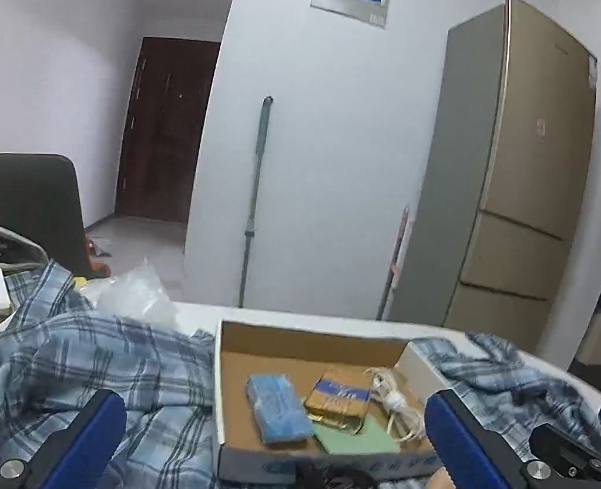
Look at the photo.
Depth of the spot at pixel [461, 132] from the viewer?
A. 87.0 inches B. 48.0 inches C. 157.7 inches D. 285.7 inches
B
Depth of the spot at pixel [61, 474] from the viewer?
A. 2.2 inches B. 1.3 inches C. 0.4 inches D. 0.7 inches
A
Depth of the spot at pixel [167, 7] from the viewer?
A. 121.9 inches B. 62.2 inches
A
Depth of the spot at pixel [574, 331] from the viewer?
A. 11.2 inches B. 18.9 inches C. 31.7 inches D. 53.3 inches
D
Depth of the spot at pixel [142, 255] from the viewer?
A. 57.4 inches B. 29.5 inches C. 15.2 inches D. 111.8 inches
D
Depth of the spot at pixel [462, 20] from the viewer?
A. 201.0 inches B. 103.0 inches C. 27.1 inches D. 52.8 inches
D
